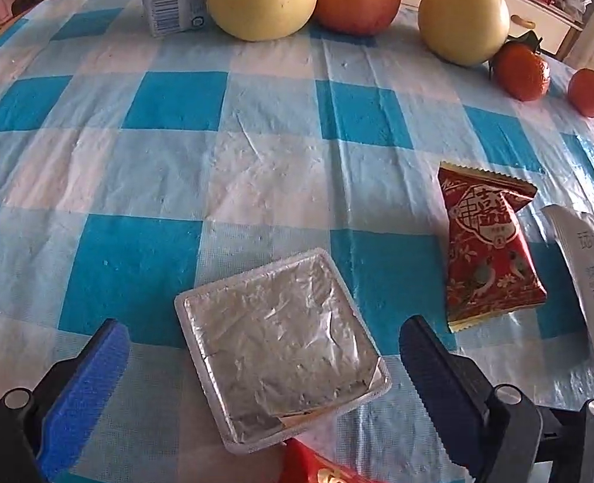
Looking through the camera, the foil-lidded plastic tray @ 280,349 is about 12.1 cm away.
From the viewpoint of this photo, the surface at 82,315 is 12.4 cm away.
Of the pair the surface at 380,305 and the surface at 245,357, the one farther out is the surface at 380,305.
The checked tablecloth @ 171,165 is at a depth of 16.7 cm.
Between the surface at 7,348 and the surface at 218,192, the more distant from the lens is the surface at 218,192.
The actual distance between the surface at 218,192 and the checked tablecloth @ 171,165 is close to 3.0 cm.
